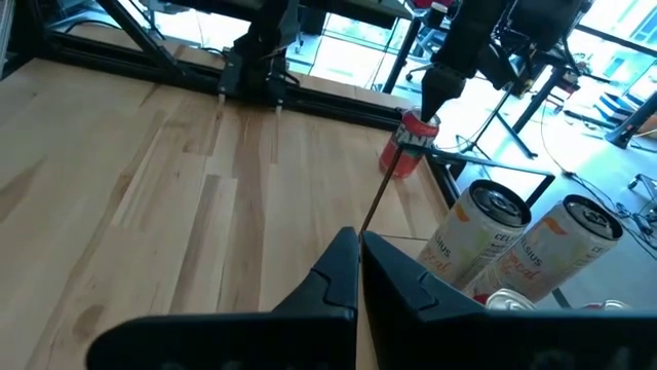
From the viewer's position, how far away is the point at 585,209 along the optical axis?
12.15 inches

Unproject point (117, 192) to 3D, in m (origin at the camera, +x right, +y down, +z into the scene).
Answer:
(-0.271, 0.008, 0.412)

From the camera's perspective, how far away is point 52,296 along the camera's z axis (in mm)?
310

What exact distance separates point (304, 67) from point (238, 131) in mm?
2495

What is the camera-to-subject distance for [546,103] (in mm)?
3968

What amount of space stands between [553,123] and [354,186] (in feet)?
13.638

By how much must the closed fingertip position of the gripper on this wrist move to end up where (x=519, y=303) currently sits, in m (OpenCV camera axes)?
(0.129, 0.069, 0.138)

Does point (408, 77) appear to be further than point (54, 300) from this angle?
Yes

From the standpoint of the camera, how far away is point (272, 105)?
65.6 centimetres

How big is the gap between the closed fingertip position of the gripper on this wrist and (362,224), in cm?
39.4

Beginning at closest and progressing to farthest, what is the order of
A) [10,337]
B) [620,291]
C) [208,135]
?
[10,337] → [208,135] → [620,291]

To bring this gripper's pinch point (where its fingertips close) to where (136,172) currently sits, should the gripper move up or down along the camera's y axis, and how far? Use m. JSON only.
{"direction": "up", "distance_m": 0.038}

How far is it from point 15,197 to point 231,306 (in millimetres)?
273

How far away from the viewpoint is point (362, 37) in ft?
11.648

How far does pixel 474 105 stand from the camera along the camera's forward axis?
11.407 ft

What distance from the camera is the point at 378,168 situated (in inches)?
24.36

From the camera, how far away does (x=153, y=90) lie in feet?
1.929

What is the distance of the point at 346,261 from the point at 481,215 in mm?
216

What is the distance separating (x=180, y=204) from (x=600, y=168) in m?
3.952

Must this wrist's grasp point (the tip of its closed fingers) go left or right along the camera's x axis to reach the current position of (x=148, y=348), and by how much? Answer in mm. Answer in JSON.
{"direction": "left", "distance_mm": 30}

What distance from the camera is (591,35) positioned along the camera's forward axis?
376.4 cm

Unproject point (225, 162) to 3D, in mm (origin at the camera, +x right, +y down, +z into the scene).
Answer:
(-167, -36, 510)

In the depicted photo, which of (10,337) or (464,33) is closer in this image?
(10,337)

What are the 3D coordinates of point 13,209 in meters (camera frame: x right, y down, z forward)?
(-0.348, 0.024, 0.358)

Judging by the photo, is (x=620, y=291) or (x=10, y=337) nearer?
(x=10, y=337)

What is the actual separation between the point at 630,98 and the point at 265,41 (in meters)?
5.225

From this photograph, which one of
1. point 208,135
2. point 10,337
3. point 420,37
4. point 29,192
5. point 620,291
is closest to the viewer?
point 10,337
